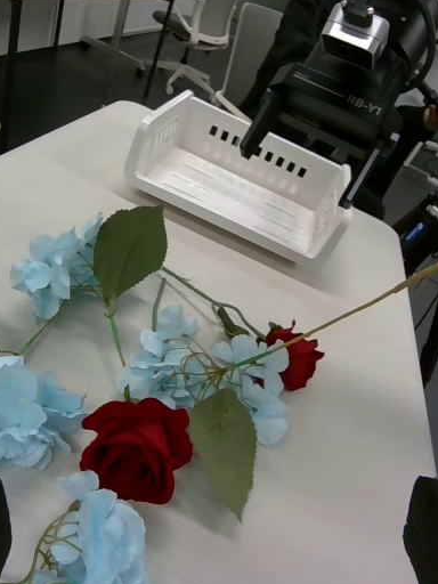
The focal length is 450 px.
(1) Guess how far the spot at pixel (58, 419) is from the lens. Answer in centimetres.
Solution: About 35.6cm
(2) Of the spot at pixel (24, 34) and the spot at pixel (62, 192), which lies nearer to the camera?
Solution: The spot at pixel (62, 192)
(3) The spot at pixel (144, 74) or the spot at pixel (337, 333), which one's closer?
Solution: The spot at pixel (337, 333)
(4) what is distance between the spot at pixel (2, 213) and the spot at pixel (343, 136)
Answer in centimetres.
Solution: About 44.5cm
